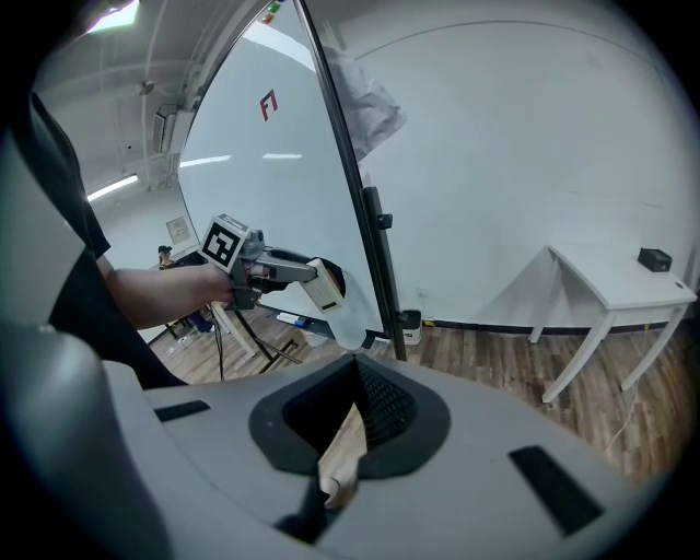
How far off is pixel (233, 373) from whoever took this picture in mm?
The depth is 1409mm.
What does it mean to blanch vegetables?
Boil them briefly, then cool them in ice water.
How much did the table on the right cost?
The photo doesn't show what the table cost, so I can't tell.
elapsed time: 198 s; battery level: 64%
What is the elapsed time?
198 s
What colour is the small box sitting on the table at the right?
The small box is black.
depth of pixel (263, 321)
[mm]
It's 2156mm away.
Find how much deeper pixel (308, 310) is than the eraser at (323, 288) in this image. [mm]
Looks like 193mm.
Does pixel (382, 362) lie beyond 59mm of the camera?
yep
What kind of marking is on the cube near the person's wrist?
It has a black-and-white square marker pattern, like a blocky code.
